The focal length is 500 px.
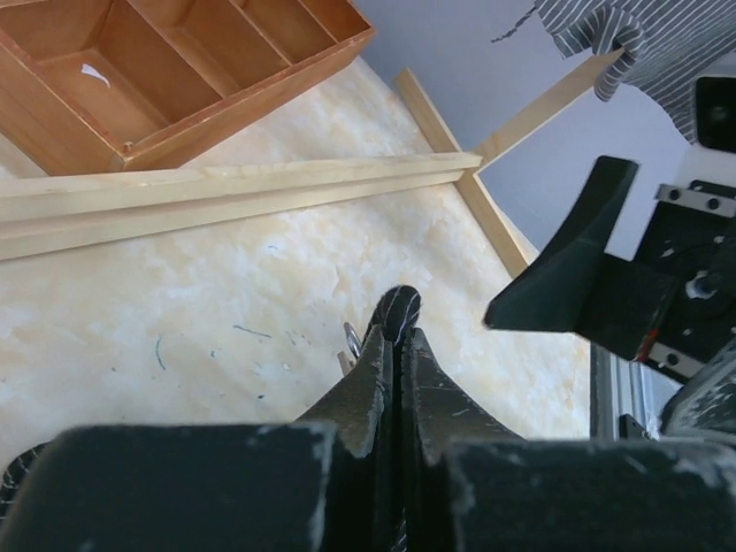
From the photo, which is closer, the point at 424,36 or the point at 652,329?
the point at 652,329

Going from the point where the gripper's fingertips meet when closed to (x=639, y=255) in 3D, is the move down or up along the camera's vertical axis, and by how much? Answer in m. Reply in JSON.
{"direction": "up", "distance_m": 0.030}

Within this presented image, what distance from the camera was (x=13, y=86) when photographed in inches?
9.32

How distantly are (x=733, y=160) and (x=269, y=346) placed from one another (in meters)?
0.266

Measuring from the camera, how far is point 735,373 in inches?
6.65

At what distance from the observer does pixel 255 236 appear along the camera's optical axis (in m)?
0.332

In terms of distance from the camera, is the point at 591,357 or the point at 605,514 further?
the point at 591,357

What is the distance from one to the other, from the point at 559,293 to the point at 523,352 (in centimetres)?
24.1

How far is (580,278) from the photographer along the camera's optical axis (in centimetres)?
25.9

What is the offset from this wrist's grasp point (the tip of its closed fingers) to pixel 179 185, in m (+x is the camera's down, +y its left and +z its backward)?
(-0.064, 0.103, -0.105)

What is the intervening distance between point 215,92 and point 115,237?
105mm

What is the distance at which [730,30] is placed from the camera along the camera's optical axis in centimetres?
32.1

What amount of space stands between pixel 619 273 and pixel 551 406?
24.8cm

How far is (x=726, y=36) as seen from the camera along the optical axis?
327 millimetres

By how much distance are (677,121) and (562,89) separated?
12.7 centimetres

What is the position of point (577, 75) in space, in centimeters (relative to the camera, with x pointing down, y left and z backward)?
(-18.6, -19.4, -44.6)

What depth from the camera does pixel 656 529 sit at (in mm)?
29

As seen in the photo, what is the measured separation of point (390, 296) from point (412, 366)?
0.044 meters

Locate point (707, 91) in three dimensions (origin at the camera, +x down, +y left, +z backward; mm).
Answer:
(-87, -161, -223)

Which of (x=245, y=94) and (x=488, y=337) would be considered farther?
(x=488, y=337)

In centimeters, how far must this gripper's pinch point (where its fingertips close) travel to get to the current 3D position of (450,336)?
27.6

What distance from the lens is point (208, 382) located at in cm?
26.5

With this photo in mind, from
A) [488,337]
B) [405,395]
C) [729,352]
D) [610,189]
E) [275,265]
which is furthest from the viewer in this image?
[488,337]

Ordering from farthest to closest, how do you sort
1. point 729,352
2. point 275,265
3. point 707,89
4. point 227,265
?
point 275,265
point 227,265
point 707,89
point 729,352

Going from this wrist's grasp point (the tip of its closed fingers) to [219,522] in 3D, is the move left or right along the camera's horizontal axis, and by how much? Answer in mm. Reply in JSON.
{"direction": "left", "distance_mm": 19}

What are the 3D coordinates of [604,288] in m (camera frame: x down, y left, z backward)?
(0.007, -0.129, -0.263)

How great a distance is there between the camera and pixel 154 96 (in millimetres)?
318
